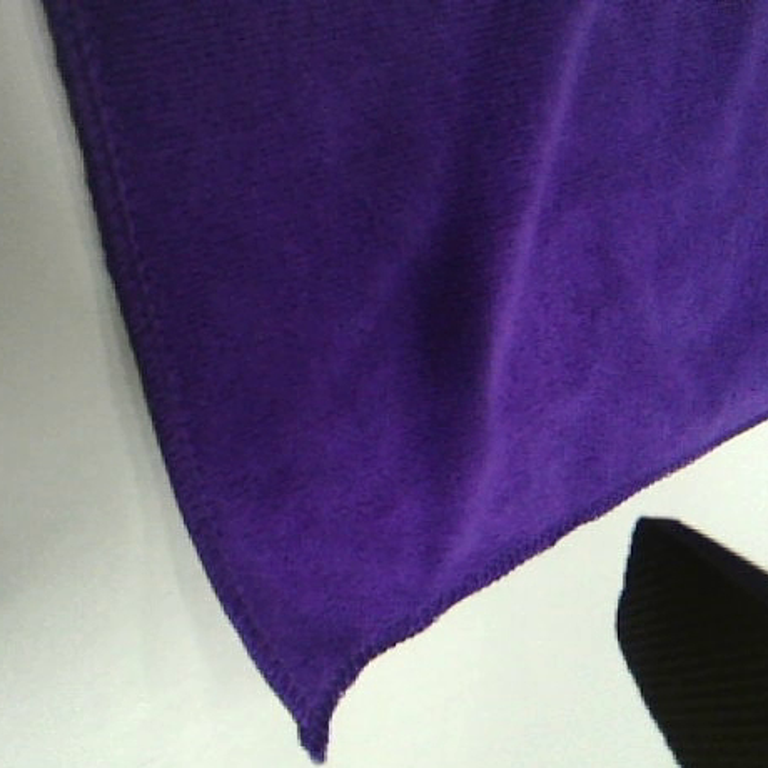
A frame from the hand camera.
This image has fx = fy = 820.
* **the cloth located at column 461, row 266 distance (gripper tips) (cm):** 6.9
